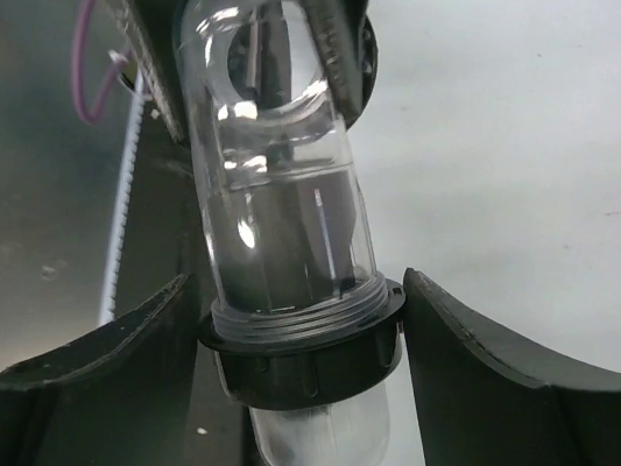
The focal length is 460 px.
Q1. Camera distance of the surface at (11, 249) (centimetres)?
A1. It's roughly 42.2 centimeters from the lens.

Q2. which of the surface at (296, 241) and the surface at (554, 232) does the camera see from farther away
A2. That's the surface at (554, 232).

Q3. In the actual world, the surface at (339, 412) is how far from the surface at (296, 241) (centimetres)?
A3. 5.5 centimeters

Q4. I want to know how far the surface at (427, 421) is from the surface at (432, 246). Report lengths in centimetres.
A4. They're about 24.2 centimeters apart.

Q5. Find the depth of the surface at (432, 246). Report lengths in centimetres.
A5. It's 34.8 centimeters away.

Q6. depth of the surface at (427, 421)
Report lengths in centimetres.
A6. Estimated at 11.8 centimeters.

Q7. At what distance from the camera does the surface at (580, 25) appear (centimetres)?
A7. Roughly 38.9 centimeters.

